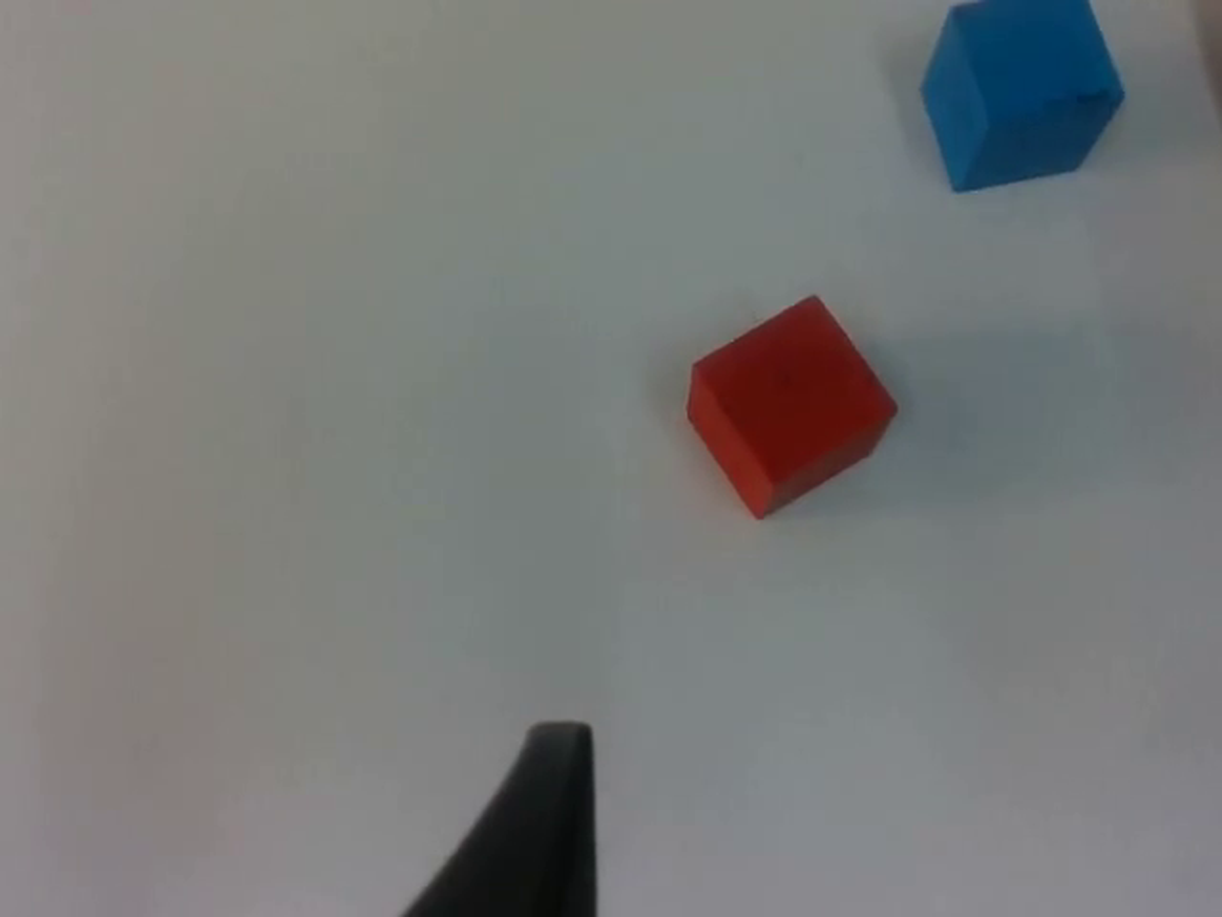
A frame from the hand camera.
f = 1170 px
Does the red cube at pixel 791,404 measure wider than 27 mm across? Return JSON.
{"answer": true}

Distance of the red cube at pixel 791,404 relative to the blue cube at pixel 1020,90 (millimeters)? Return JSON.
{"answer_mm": 145}

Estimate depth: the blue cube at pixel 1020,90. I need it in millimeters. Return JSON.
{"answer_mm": 416}

